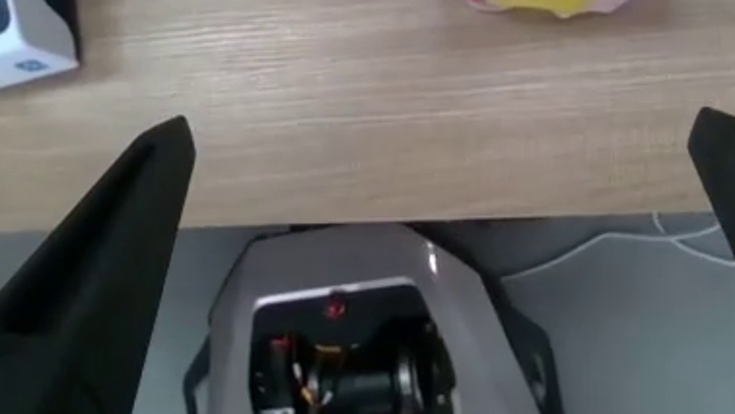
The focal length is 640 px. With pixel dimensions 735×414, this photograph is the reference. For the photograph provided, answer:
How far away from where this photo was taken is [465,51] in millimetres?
384

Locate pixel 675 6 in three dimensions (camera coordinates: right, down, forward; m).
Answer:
(0.176, -0.114, 0.348)

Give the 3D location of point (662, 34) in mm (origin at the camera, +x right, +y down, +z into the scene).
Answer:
(169, -99, 351)

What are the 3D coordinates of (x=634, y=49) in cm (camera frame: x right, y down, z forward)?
(15.5, -9.1, 35.6)

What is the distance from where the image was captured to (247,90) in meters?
0.426

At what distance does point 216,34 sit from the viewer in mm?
432

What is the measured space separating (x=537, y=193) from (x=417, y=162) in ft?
0.248

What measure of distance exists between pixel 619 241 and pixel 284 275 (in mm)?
573

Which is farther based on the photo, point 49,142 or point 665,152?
point 49,142

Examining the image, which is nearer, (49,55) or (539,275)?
(49,55)

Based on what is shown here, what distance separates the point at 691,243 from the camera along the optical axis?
1036 mm

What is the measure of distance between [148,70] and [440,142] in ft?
0.703

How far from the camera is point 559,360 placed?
3.632ft

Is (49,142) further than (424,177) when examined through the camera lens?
Yes

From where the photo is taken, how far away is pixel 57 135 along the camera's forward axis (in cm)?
47.1

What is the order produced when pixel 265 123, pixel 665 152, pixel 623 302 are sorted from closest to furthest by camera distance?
pixel 665 152 < pixel 265 123 < pixel 623 302

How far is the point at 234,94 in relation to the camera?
429 mm

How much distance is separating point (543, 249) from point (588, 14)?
31.32 inches

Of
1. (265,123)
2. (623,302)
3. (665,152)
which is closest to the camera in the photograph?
(665,152)

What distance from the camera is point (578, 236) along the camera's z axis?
109.8 centimetres

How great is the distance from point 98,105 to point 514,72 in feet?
0.966

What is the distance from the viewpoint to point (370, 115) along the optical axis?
15.82 inches

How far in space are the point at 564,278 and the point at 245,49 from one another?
32.82 inches
